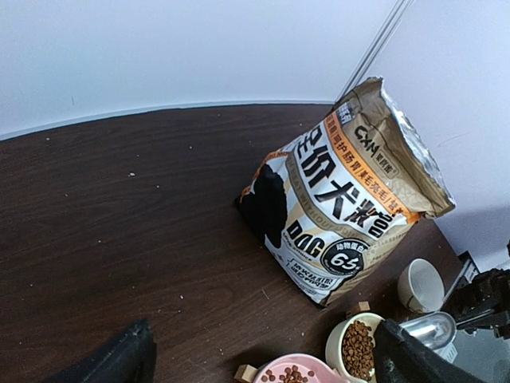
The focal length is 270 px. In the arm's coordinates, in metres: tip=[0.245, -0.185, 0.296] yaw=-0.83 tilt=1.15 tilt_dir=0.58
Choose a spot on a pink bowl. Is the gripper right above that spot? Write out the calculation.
Pink bowl: pixel (307, 363)
Where the gripper would land: (191, 369)
Offset right in the picture ≈ 0.153 m
Offset up in the picture ≈ 0.015 m
Picture right, in the arm's axes = (cos(yaw), sin(yaw)) = (cos(-0.83), sin(-0.83)) = (0.675, -0.738)
Picture up, in the arm's axes = (-sin(yaw), cos(yaw)) = (0.738, 0.675)
Move = offset right × picture right + offset up × picture up = 0.153 × (0.675, -0.738) + 0.015 × (0.738, 0.675) = (0.114, -0.103) m
New position = tip + move = (0.245, -0.185) + (0.114, -0.103) = (0.359, -0.288) m
Length of the move = √(0.114² + (-0.103)²) = 0.154 m
Lined up (within 0.02 m)? 0.154 ≥ 0.02, so no
